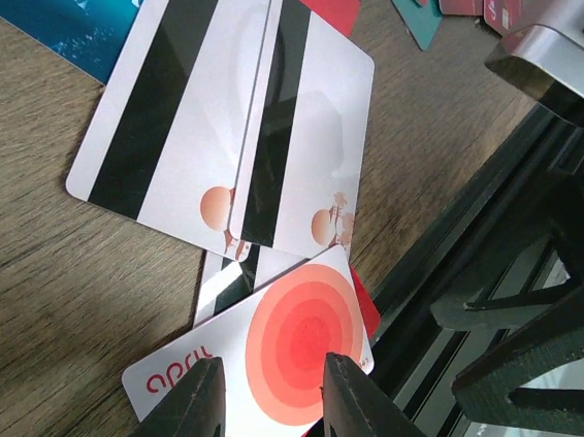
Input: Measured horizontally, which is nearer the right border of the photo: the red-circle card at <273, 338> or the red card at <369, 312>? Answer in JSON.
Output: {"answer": "the red card"}
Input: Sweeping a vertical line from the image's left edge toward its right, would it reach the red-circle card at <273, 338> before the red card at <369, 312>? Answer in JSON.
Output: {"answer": "yes"}
